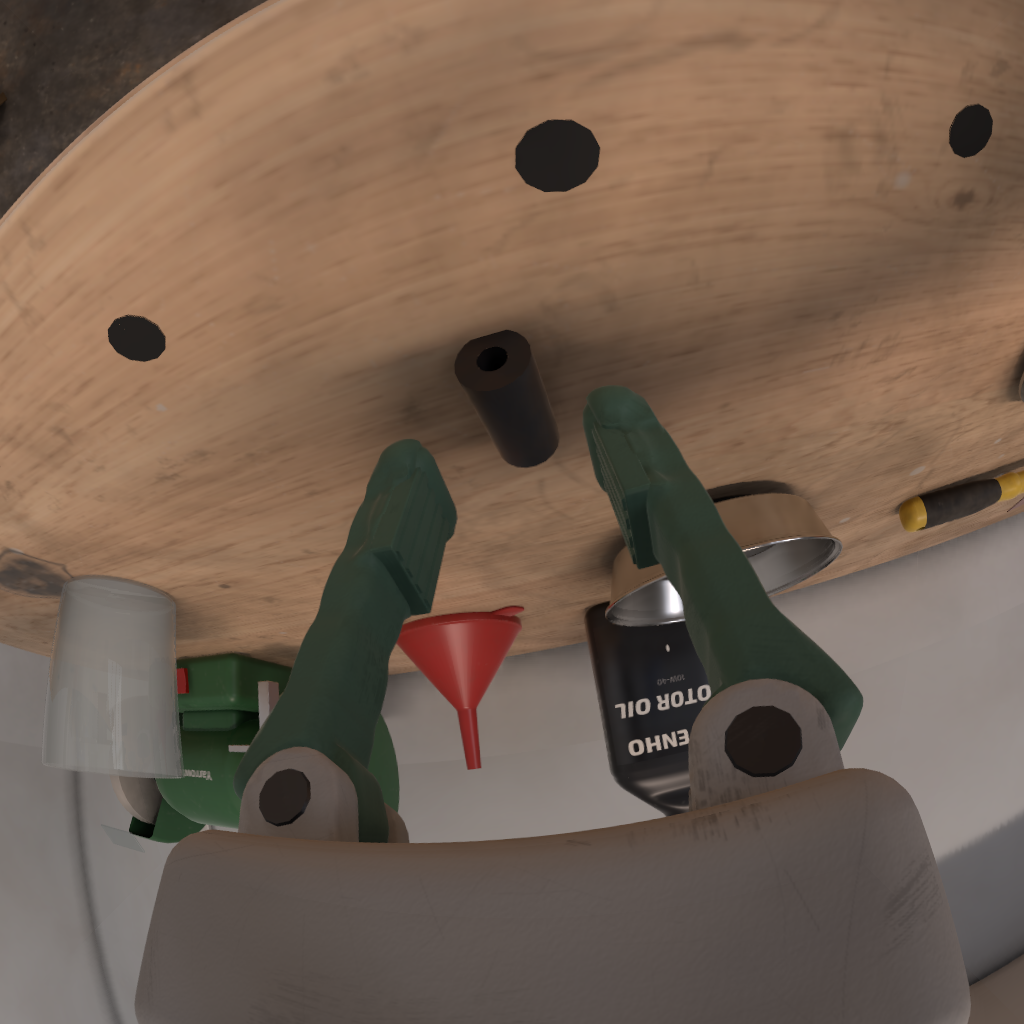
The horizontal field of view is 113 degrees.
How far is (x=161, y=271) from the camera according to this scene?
0.319 feet

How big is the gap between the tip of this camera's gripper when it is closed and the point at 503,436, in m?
0.022

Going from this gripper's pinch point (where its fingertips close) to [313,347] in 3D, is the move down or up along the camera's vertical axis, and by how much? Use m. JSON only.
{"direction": "up", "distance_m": 0.034}

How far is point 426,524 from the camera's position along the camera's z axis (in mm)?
122

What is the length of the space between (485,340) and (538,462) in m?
0.046

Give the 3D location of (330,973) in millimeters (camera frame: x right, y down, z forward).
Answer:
(-16, 42, 32)

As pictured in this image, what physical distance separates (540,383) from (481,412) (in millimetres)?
19

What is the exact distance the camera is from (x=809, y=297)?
0.136m

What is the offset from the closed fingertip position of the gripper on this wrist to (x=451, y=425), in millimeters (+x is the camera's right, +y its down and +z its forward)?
(-22, -17, 43)

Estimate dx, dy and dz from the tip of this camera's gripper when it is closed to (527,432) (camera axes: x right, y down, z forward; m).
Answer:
(0.004, -0.011, 0.018)

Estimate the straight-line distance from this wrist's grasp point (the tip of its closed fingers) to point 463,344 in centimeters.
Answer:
3.9

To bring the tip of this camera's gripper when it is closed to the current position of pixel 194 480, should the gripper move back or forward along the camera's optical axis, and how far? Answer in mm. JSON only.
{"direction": "forward", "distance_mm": 46}

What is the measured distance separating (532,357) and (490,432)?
0.030m

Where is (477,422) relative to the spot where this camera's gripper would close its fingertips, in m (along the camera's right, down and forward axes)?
(-0.013, -0.019, 0.044)

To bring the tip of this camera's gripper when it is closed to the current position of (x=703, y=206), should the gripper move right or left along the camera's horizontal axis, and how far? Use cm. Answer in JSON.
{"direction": "right", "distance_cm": 4.6}

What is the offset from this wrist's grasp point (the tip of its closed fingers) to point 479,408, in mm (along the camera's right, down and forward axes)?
(-10, -16, 9)

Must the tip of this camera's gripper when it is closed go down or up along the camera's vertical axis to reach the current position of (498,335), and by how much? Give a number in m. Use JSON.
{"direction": "up", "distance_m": 0.037}

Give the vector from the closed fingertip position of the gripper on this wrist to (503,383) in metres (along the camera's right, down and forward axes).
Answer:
(-0.003, -0.021, -0.003)

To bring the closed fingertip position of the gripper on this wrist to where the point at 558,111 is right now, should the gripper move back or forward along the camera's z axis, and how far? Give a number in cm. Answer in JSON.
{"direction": "back", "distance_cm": 5.3}

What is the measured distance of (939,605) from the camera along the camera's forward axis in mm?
496
